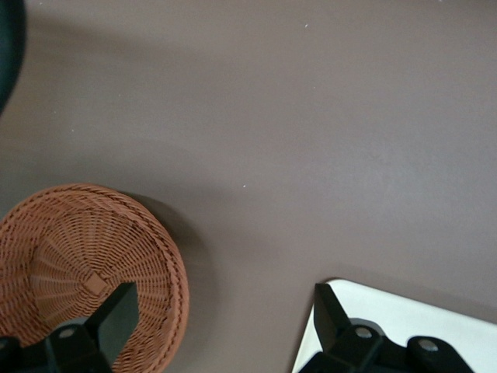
**Question:** Does the basket at (71, 265) appear on the left or right relative to the tool tip?
**Answer:** left

**Question:** how far ahead of the gripper tips is the basket at (71, 265) along its axis
A rough figure will do.
**Answer:** 26 cm

